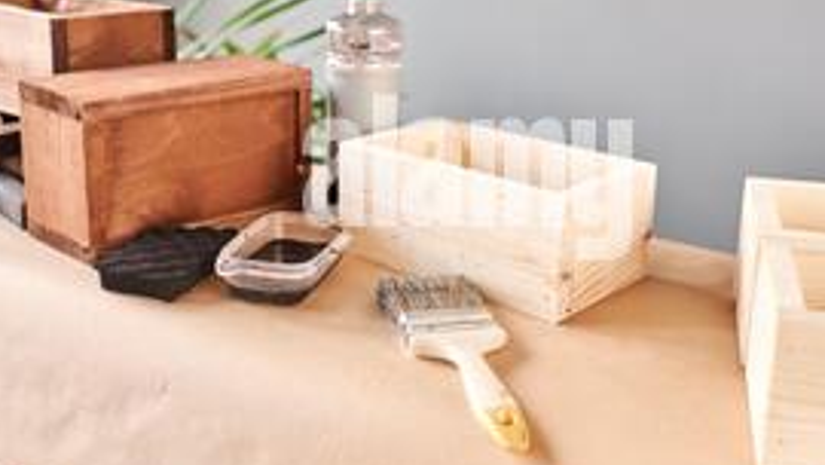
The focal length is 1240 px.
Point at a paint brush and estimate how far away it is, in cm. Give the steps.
Location: (456, 344)
Opposite edges: (407, 276), (527, 451)
Apparent span = √((527 - 407)² + (451 - 276)²) = 212 px
True span ≈ 13.0 cm
Distance from the camera = focal length × true span / apparent span = 1240 × 13.0 / 212 = 76.0 cm
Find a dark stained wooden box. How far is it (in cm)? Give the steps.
Location: (160, 148)
Opposite edges: (25, 175), (307, 120)
Apparent span = √((307 - 25)² + (175 - 120)²) = 287 px
True span ≈ 20.1 cm
Distance from the camera = focal length × true span / apparent span = 1240 × 20.1 / 287 = 86.8 cm
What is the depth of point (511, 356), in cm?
75.8
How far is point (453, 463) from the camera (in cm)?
67.6
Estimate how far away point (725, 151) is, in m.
1.19
